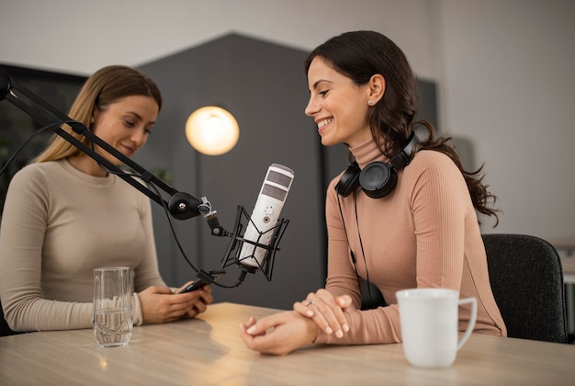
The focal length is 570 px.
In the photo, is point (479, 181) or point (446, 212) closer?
point (446, 212)

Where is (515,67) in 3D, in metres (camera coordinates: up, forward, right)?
(1.18, 5.34, 2.15)

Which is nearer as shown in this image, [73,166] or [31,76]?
[73,166]

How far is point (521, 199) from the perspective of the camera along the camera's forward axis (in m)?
5.23

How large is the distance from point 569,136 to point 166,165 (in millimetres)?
3541

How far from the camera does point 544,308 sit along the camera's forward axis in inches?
57.6

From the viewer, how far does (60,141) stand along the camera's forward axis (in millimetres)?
1815

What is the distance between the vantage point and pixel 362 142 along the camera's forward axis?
152 cm

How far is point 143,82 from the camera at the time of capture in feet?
6.24

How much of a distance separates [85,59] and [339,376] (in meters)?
3.52

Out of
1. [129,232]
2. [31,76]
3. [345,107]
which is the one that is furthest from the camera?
[31,76]

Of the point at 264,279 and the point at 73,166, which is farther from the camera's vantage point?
the point at 264,279

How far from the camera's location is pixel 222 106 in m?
3.49

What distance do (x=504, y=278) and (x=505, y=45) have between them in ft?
14.6

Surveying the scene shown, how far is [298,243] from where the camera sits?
378 cm

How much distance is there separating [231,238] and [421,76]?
504 cm

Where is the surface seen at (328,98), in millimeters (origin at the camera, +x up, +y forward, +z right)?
(247, 1487, 107)

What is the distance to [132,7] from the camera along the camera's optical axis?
412cm

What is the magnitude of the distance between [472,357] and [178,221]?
279 cm

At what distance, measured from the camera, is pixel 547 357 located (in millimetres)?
947

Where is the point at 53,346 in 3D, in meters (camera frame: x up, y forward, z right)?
(-0.33, 1.21, -0.50)

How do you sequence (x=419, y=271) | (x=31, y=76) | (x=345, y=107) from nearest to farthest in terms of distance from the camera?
(x=419, y=271) < (x=345, y=107) < (x=31, y=76)

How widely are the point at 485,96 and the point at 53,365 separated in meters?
5.27
